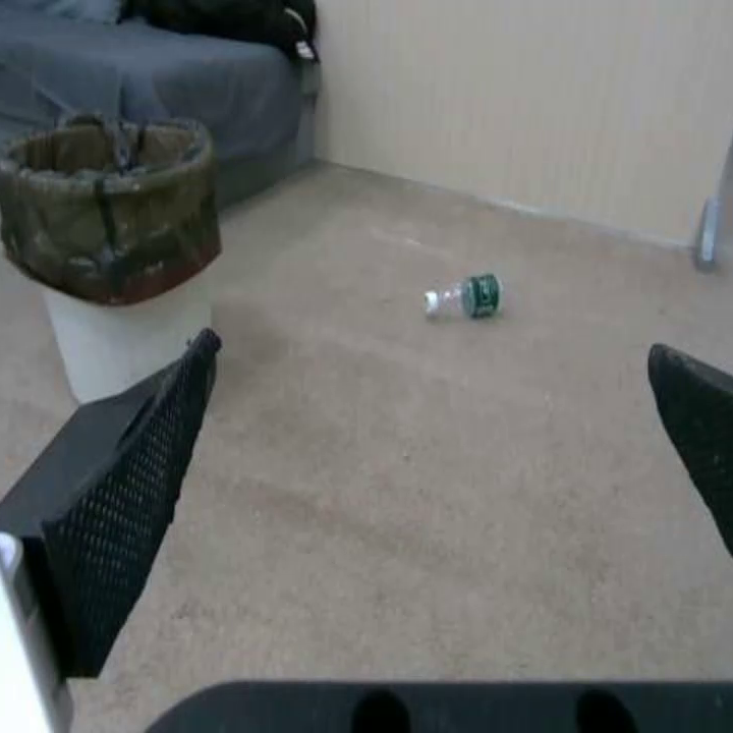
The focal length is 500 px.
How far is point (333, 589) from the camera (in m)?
0.517
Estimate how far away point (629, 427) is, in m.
0.763
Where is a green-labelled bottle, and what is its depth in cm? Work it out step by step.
Pixel: (465, 297)
Opposite edges: (423, 304), (501, 293)
Span in the image = sqrt((501 - 423)^2 + (304 - 293)^2) = 79 px
Real span ≈ 15.3 cm
Depth = focal length * real span / span in the image = 500 * 15.3 / 79 = 96.8 cm
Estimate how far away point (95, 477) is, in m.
0.070
